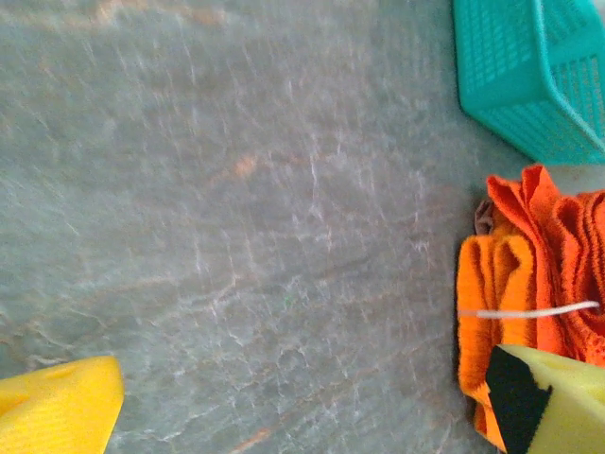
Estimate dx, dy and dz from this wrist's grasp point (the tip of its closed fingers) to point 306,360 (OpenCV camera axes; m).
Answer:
(0.005, 0.057, 0.162)

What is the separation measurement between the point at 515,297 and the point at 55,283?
1.212 feet

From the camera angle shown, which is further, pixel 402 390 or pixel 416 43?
pixel 416 43

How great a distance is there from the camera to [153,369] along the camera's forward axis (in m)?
0.191

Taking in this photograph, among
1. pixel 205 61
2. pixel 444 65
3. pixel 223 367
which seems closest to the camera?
pixel 223 367

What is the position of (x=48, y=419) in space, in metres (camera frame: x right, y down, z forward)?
(-0.047, 0.036, 0.070)

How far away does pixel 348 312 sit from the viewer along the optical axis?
0.287 m

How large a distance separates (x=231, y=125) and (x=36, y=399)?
0.653ft

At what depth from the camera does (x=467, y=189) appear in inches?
17.44

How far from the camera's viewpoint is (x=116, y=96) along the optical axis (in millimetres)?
198

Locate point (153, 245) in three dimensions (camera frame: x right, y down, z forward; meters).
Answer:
(-0.078, 0.009, 0.200)

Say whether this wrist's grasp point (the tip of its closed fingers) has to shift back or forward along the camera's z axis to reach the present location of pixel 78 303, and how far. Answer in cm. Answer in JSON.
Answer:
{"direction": "forward", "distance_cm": 8.0}

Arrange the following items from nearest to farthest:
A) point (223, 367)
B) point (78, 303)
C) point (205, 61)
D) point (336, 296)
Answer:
point (78, 303), point (223, 367), point (205, 61), point (336, 296)

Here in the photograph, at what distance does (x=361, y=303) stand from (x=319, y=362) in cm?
6.2

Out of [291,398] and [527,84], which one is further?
[527,84]

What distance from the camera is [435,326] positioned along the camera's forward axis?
360mm

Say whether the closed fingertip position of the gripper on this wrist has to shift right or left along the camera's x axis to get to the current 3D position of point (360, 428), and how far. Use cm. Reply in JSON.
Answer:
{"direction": "right", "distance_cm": 4.6}

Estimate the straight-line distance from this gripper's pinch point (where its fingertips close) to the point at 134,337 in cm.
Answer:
12.8

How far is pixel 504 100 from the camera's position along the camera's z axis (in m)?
0.414

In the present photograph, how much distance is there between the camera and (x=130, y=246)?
192 mm

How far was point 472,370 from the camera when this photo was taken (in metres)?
0.359

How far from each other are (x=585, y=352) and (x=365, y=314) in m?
0.209

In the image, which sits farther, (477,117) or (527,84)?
(477,117)

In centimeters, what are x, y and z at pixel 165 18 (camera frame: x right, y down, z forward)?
(-8.0, -12.6, 22.3)

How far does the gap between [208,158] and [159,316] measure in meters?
0.097

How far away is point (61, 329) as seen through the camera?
168 millimetres

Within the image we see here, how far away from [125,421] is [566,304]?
0.364 m
